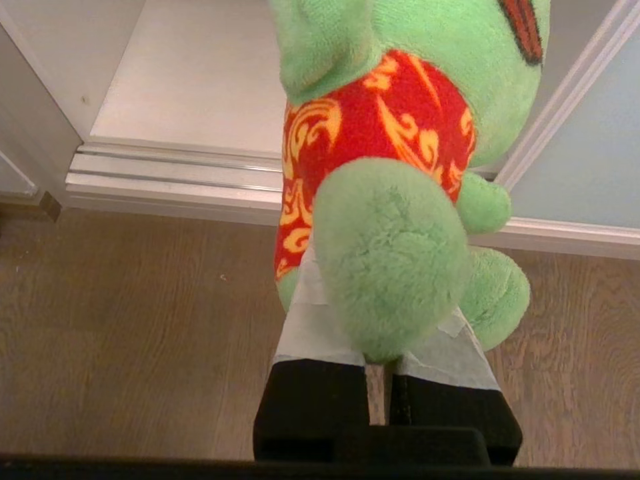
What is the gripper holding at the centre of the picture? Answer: It is a green stuffed toy wearing a red and yellow patterned outfit.
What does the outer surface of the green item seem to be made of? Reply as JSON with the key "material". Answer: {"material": "plush fabric"}
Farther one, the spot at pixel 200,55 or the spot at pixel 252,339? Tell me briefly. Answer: I'd go with the spot at pixel 200,55.
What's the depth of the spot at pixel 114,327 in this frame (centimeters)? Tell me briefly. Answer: Close to 71.1 centimeters.
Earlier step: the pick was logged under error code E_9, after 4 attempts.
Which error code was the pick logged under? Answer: Error code E_9
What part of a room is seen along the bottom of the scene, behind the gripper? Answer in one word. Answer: Floor
